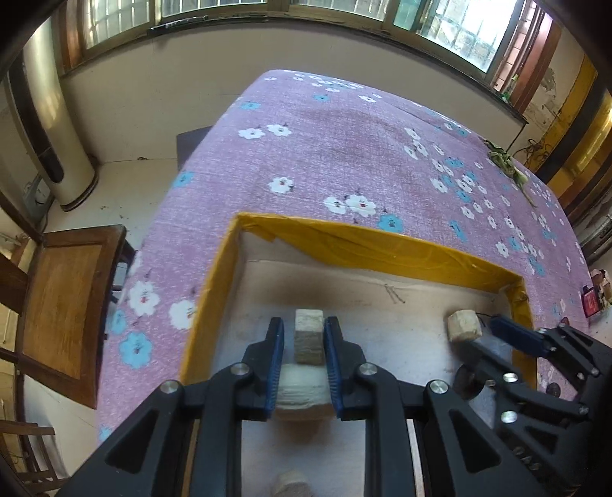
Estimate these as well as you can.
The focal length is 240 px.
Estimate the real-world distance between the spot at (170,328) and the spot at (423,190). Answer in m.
0.250 m
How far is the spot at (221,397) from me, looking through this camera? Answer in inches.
2.5 in
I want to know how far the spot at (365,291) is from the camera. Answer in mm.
151 mm
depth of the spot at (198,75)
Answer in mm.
750 mm
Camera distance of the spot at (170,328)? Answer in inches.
4.6 in
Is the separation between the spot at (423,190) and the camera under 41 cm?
yep
